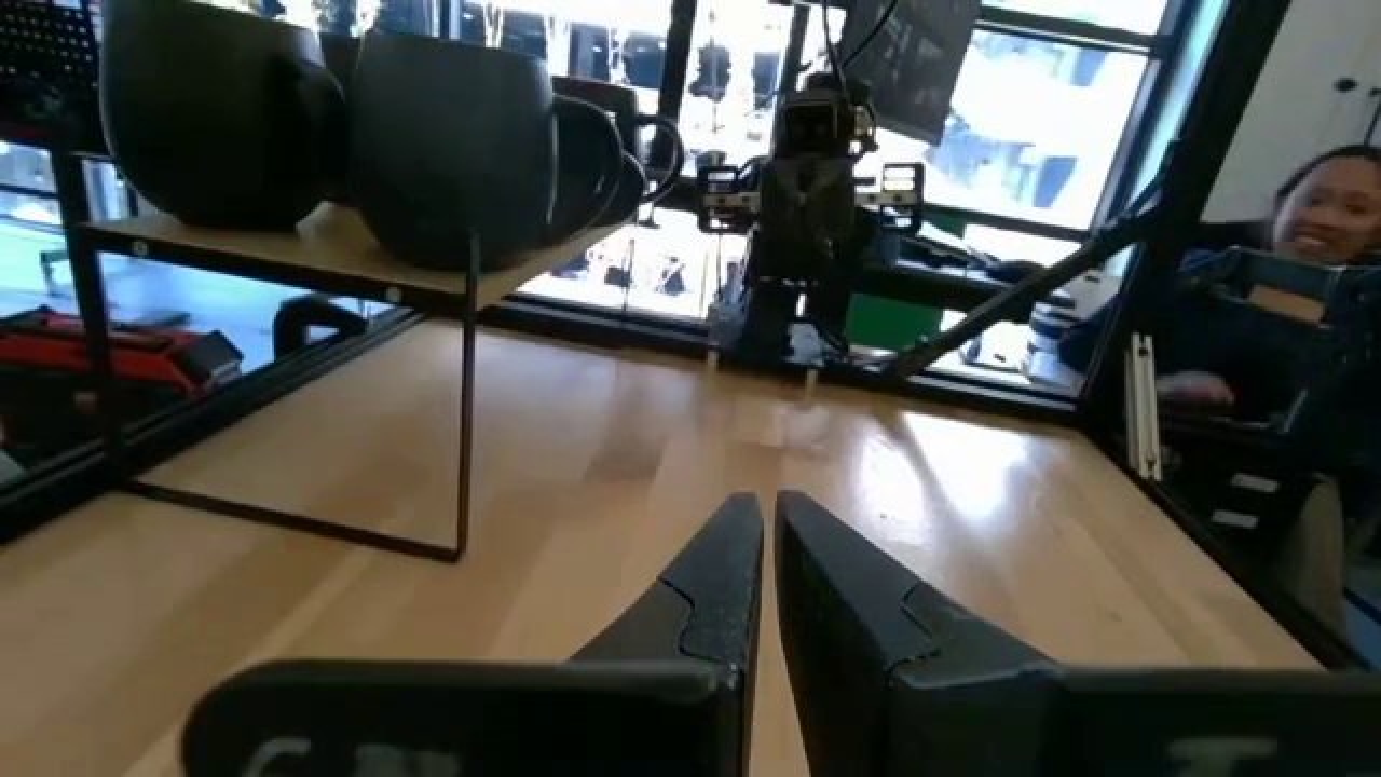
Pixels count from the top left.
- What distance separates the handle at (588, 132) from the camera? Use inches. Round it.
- 15 inches
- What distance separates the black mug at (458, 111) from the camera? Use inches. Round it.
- 13 inches
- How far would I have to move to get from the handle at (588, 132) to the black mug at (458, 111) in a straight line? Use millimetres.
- 79 millimetres
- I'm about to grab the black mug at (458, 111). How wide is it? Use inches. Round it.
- 5 inches
